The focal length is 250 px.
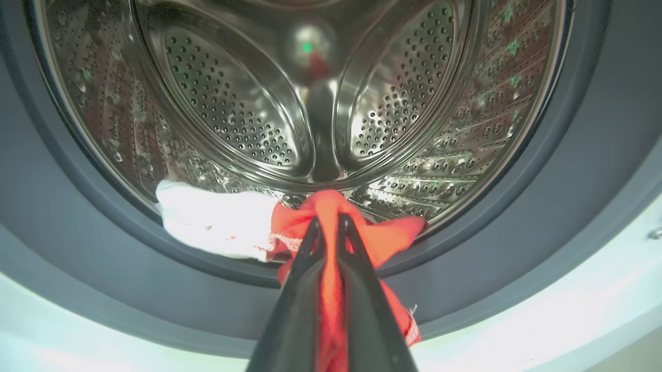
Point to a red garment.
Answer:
[382, 237]

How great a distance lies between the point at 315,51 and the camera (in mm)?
367

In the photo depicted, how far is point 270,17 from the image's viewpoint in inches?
13.22

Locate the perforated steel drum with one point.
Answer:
[232,118]

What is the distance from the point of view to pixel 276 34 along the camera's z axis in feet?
1.150

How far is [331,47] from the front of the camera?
0.365 m

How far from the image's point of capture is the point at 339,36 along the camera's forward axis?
14.02 inches

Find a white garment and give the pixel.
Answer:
(207, 216)
